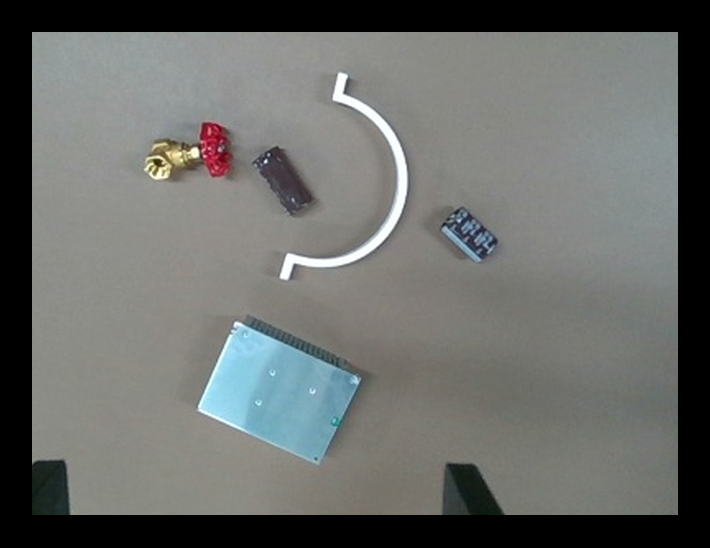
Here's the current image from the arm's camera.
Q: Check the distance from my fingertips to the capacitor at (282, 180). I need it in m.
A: around 0.448m
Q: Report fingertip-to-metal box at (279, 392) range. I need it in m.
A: around 0.448m
